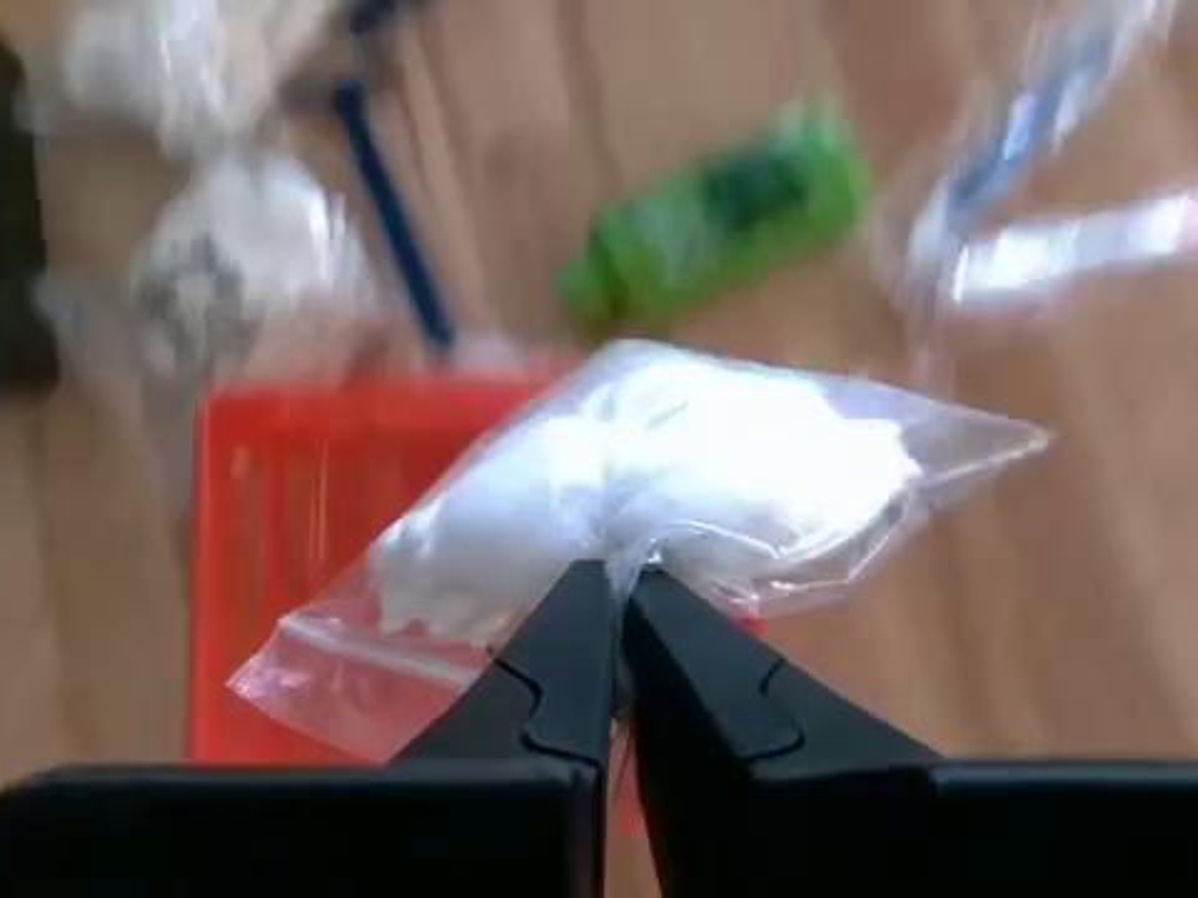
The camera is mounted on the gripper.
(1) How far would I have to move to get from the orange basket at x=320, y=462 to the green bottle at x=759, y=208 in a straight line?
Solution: My estimate is 15 cm.
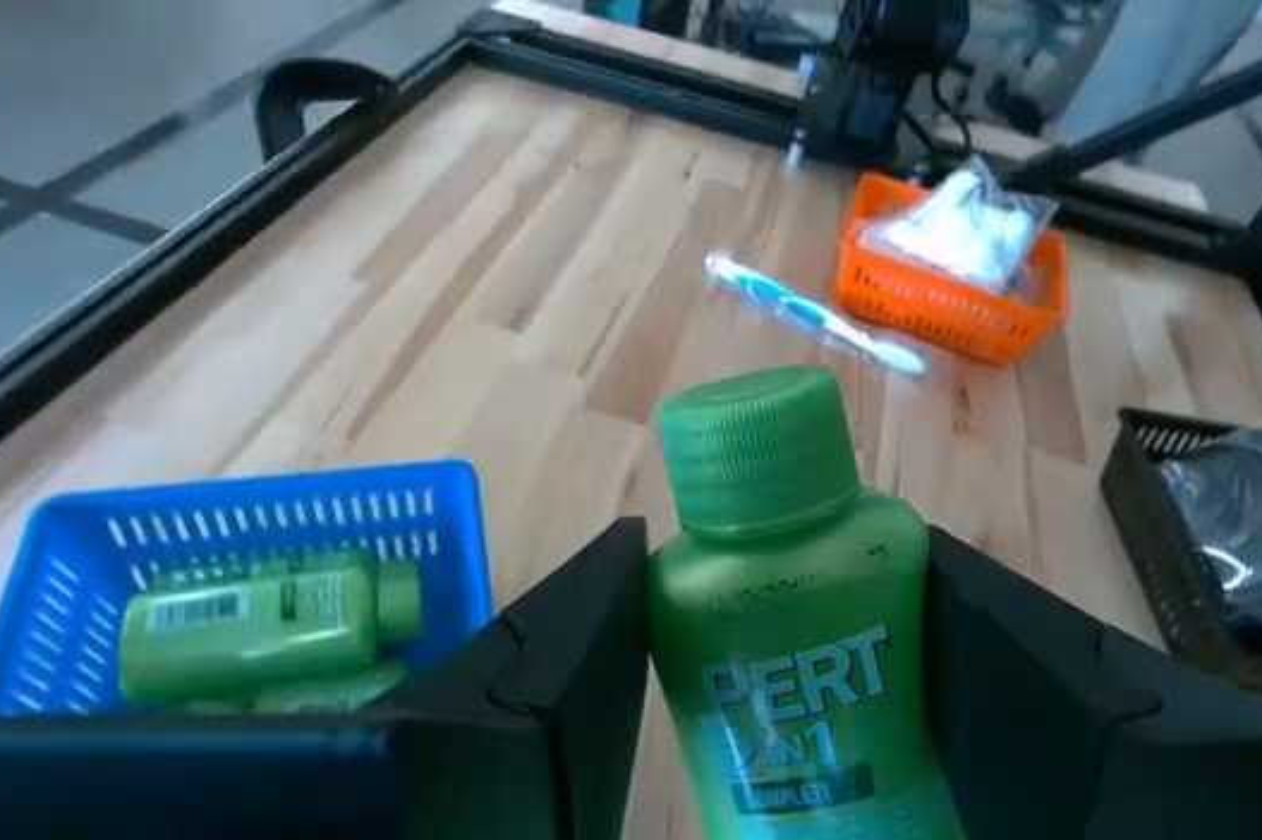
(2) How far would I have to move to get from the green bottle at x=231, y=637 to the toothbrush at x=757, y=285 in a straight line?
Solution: My estimate is 38 cm.
